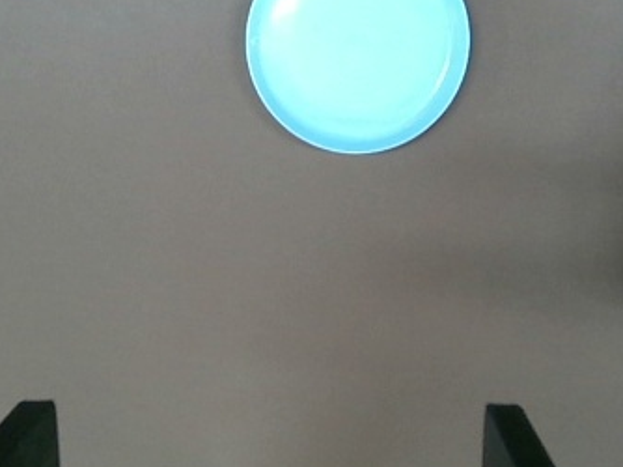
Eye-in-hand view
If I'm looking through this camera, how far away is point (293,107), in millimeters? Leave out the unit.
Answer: 610
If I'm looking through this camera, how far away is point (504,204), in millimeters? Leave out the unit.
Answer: 632
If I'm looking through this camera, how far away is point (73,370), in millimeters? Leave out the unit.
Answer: 692
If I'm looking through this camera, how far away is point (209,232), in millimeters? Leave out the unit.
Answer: 651
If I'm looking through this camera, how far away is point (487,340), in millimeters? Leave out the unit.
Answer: 665
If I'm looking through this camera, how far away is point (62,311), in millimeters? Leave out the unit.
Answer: 677
